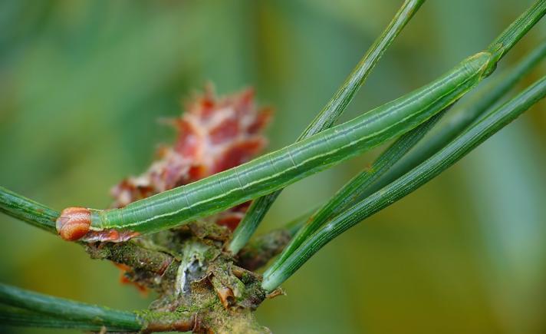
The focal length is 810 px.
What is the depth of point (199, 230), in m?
0.048
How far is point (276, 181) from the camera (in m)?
0.048
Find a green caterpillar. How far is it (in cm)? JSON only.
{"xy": [274, 165], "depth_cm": 4.8}
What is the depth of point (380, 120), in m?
0.047
